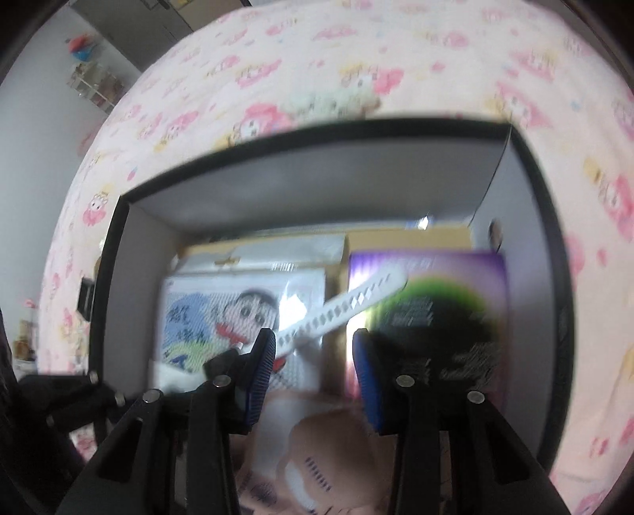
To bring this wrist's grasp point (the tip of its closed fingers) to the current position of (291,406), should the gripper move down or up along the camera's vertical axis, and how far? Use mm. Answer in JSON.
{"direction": "down", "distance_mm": 49}

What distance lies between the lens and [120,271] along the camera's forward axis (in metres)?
0.164

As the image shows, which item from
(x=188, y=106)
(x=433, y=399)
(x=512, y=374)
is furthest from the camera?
(x=188, y=106)

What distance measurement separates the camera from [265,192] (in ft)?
0.539

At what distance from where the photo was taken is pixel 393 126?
101 millimetres

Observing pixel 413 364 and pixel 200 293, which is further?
pixel 200 293

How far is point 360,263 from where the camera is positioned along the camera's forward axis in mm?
148

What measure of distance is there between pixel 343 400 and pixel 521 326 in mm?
111

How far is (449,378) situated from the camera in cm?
11.2

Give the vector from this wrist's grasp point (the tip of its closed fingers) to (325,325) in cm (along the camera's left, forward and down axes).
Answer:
(-0.5, 1.6, -0.3)

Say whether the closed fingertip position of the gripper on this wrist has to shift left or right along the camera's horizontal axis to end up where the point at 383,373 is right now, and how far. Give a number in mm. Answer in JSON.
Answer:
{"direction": "right", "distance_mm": 24}

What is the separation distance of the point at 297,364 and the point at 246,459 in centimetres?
7.9

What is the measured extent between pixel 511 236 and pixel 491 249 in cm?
2.8

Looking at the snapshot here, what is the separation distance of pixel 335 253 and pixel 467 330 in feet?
0.321

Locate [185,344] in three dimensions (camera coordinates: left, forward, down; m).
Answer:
(0.107, 0.178, 0.062)

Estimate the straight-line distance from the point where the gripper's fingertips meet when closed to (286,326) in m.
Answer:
0.030

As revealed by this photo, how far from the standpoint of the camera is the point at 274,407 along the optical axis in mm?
138

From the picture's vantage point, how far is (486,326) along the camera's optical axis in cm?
11.3

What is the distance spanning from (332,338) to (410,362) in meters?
0.048

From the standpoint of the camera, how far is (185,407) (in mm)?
63

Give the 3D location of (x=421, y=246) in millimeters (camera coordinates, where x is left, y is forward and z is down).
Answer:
(-72, 154, -16)

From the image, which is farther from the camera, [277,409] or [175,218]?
[175,218]

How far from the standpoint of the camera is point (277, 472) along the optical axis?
4.33 inches

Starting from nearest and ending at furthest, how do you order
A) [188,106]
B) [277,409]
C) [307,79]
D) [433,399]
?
[433,399] < [277,409] < [307,79] < [188,106]

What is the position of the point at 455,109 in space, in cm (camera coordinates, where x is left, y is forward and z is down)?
(-14.7, 18.2, -16.5)

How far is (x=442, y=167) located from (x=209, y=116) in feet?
1.127

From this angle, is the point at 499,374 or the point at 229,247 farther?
the point at 229,247
